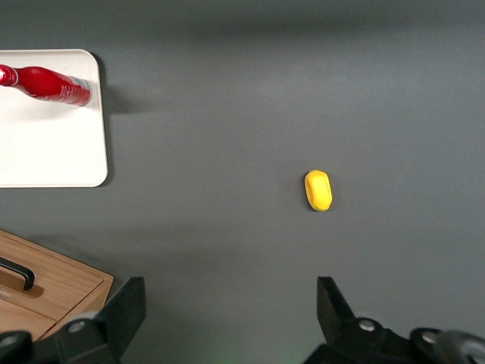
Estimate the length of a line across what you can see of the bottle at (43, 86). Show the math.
Actual size ≈ 4.9 cm
Edges: (39, 99), (49, 70)
Size in the image = √((49 − 39)² + (99 − 70)²) = 31 px
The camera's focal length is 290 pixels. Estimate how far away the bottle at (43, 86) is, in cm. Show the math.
Distance = focal length × actual size ÷ size in the image = 290 × 4.9 ÷ 31 = 45.8 cm
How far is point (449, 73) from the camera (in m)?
0.56
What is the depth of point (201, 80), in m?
0.57
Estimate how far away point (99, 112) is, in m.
0.58
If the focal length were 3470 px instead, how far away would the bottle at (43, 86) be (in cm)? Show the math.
Distance = focal length × actual size ÷ size in the image = 3470 × 4.9 ÷ 31 = 548.5 cm
